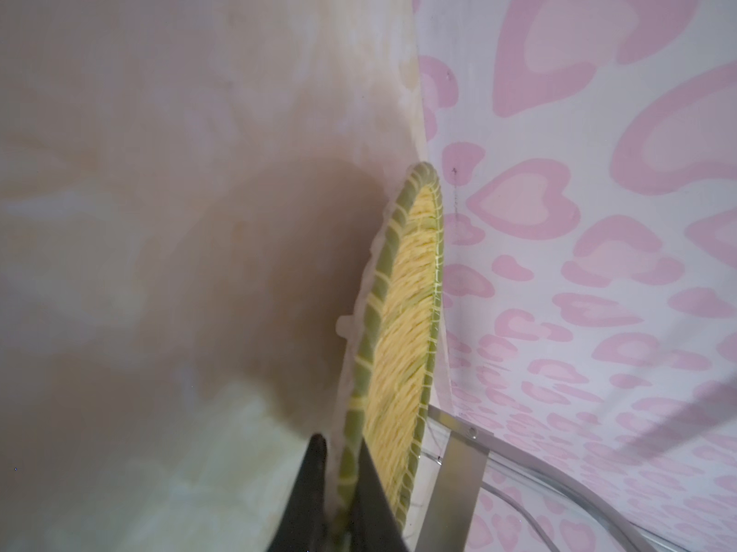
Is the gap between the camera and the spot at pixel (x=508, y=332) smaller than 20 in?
Yes
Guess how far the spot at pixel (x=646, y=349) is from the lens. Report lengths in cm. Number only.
32.4
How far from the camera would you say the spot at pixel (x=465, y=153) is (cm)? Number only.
23.4
